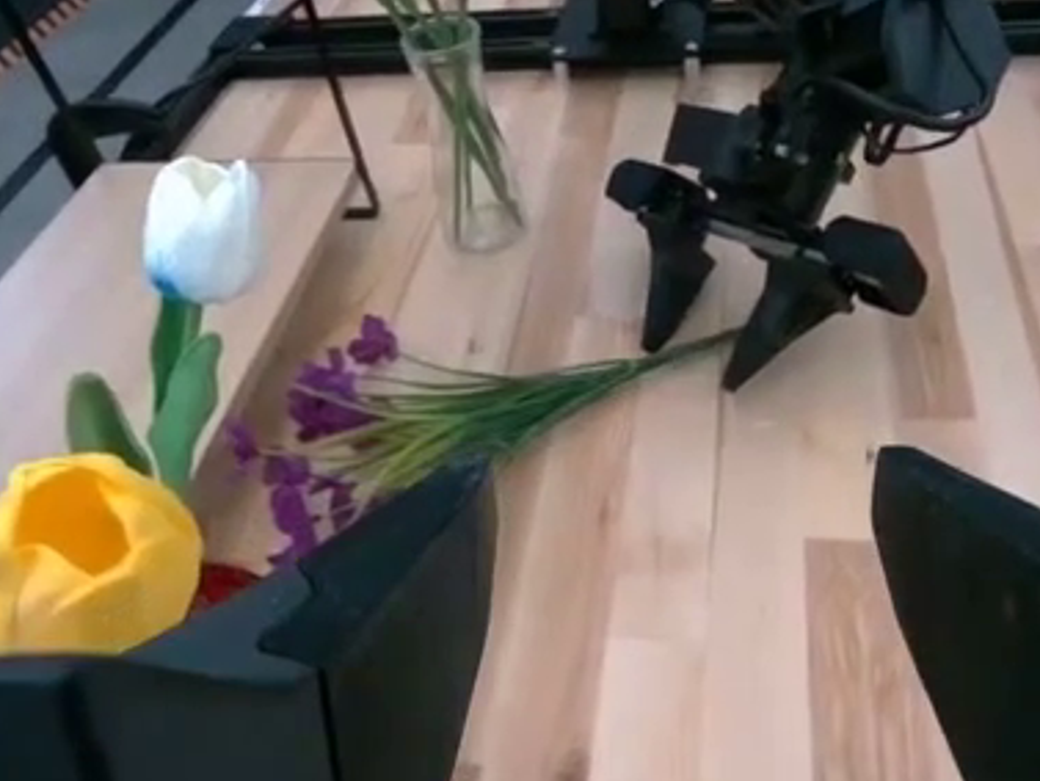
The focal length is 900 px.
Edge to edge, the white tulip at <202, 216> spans 3.4 centimeters.
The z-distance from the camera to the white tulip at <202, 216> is 26.6 centimeters.
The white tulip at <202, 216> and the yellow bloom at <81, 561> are 15.8 centimeters apart.
